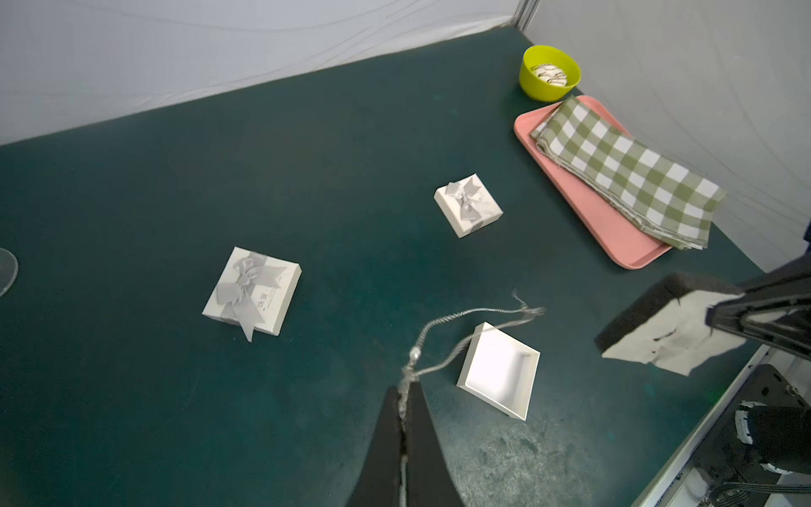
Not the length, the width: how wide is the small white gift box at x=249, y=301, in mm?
79mm
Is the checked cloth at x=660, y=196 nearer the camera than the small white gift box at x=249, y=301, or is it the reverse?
The small white gift box
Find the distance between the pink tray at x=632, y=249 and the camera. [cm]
44.2cm
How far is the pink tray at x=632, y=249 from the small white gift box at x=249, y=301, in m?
0.542m
